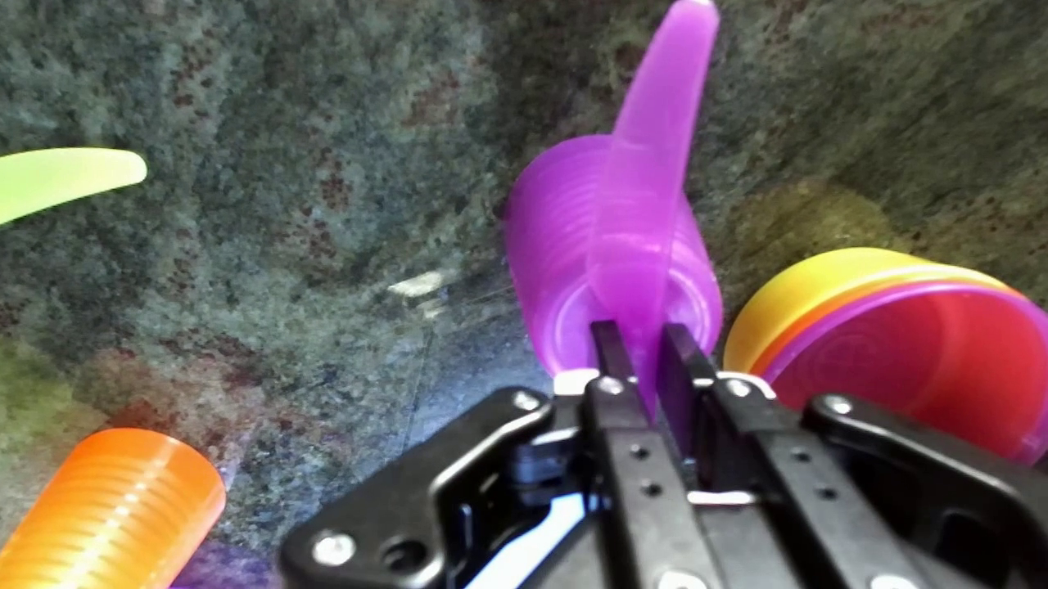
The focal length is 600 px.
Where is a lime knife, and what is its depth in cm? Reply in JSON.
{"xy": [49, 177], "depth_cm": 23.3}
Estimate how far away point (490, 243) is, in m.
0.25
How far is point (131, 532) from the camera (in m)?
0.26
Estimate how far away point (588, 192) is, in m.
0.19
